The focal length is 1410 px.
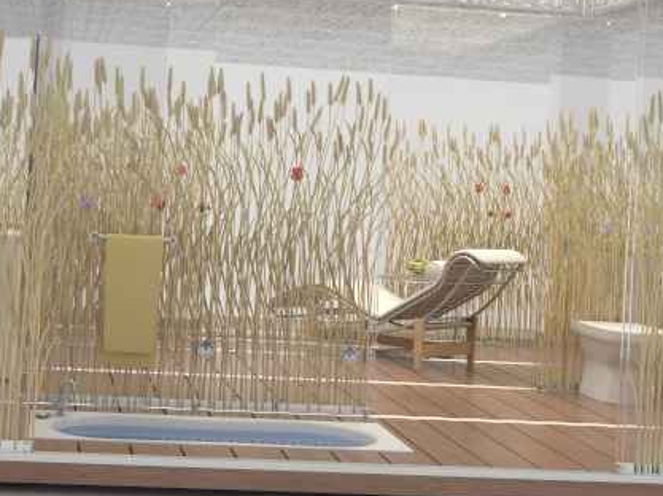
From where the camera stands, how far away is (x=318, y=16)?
23.3ft

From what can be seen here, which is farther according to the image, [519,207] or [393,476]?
[519,207]

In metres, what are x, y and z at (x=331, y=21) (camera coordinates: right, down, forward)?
(0.00, -1.15, 7.11)

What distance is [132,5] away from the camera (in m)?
6.92

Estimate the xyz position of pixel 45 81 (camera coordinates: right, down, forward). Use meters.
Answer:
(-1.16, -0.67, 5.64)

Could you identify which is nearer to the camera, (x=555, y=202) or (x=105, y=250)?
(x=105, y=250)

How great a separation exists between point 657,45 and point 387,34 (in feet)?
5.04

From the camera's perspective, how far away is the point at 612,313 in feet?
28.9

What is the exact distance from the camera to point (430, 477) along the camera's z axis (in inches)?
238

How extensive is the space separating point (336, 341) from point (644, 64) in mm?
2067

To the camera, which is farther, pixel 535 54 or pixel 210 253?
pixel 535 54

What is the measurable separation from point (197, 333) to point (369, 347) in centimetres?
86

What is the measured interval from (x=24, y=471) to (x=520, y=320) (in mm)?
6248

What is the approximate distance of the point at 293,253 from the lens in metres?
7.14

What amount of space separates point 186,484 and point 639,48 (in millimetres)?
2685

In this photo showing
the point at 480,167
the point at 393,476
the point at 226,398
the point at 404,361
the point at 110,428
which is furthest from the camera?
the point at 480,167

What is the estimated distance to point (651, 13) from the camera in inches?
241

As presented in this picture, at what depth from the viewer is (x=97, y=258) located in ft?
22.8

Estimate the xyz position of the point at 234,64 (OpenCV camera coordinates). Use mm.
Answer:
(-486, -922, 7032)

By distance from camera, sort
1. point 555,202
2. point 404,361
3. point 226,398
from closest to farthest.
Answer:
point 226,398 < point 555,202 < point 404,361

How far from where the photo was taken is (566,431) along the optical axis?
7.26 m

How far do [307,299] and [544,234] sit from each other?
2.17m

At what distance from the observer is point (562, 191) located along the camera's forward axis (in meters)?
8.71
